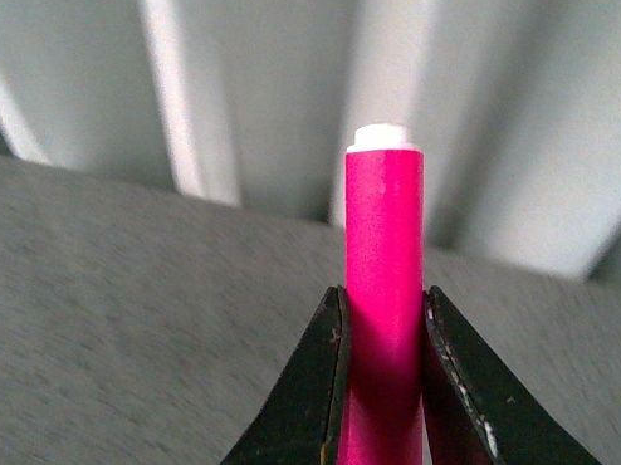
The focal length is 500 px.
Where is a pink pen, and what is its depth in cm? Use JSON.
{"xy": [381, 432], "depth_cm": 8.7}
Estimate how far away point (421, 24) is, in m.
0.225
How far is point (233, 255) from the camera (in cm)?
32.3
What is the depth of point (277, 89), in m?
0.317
